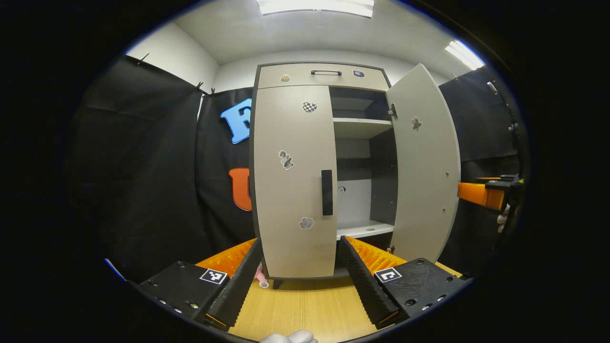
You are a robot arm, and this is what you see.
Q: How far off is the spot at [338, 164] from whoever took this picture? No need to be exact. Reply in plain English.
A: From the lens, the spot at [338, 164] is about 735 millimeters away.
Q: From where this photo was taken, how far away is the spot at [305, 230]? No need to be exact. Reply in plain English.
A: The spot at [305, 230] is at a depth of 443 millimeters.
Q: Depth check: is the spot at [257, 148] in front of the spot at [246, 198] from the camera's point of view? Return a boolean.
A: true
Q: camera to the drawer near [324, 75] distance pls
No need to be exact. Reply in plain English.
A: The drawer near [324, 75] is at a depth of 438 millimeters.
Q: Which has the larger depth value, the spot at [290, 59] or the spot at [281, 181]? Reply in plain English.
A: Of the spot at [290, 59] and the spot at [281, 181], the more remote from the camera is the spot at [290, 59].
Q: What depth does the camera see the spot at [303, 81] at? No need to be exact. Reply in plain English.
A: The spot at [303, 81] sits 438 millimeters from the camera.
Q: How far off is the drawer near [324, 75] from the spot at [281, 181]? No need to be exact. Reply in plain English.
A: Measured in 3D, the distance from the spot at [281, 181] to the drawer near [324, 75] is 448 millimeters.
